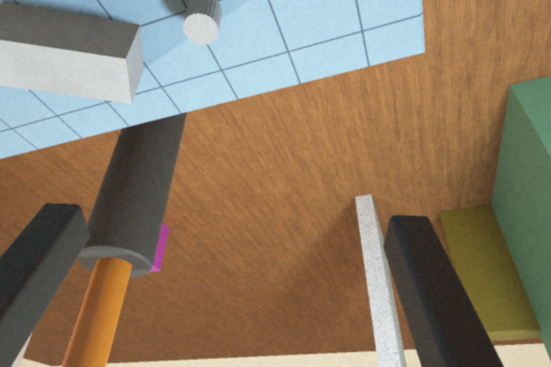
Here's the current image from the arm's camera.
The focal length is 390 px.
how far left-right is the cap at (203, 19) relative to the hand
Compared with the fingertips, the cap at (203, 19) sits off to the side by 29 millimetres left.
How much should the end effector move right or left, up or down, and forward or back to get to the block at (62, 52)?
Reaching the block at (62, 52) means the fingers travel 106 millimetres left, 13 millimetres up and 120 millimetres forward.
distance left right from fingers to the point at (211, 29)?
The lateral move that lines the hand up with the point at (211, 29) is 25 millimetres left.
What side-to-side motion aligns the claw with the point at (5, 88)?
The side-to-side move that centers the gripper on the point at (5, 88) is 184 millimetres left.
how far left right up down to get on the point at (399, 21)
For the TCP to aim directly at the point at (399, 21), the required in-plane correction is 82 millimetres right and 25 millimetres up.
